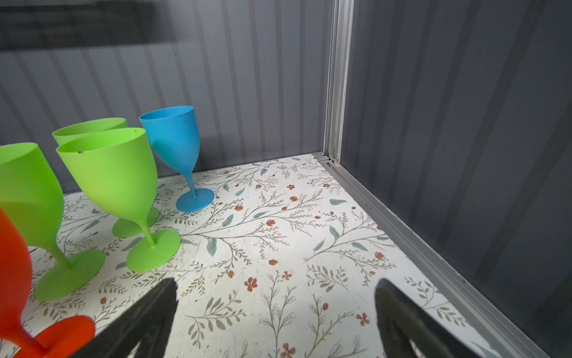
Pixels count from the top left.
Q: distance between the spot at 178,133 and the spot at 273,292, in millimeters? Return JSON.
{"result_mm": 255}
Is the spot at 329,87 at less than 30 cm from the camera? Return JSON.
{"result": false}
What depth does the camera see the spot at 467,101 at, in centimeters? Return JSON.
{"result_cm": 24.6}
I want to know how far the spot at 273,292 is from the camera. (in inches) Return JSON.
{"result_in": 9.5}
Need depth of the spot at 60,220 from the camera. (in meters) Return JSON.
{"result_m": 0.249}
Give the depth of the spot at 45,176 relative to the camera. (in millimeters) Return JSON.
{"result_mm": 222}
